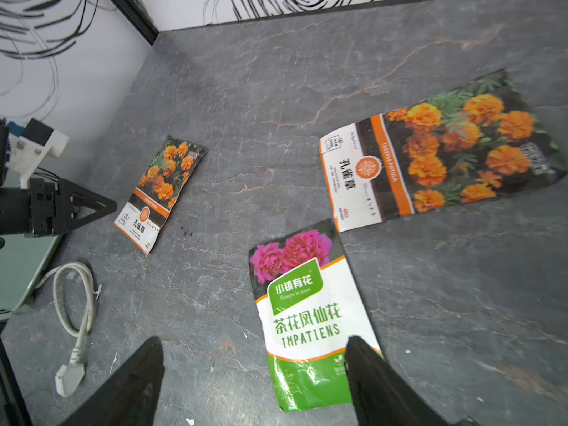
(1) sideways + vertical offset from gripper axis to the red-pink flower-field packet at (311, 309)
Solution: The gripper should go 5.3 centimeters to the right and 9.7 centimeters down.
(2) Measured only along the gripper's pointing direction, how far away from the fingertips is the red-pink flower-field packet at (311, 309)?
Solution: Approx. 10.8 centimeters.
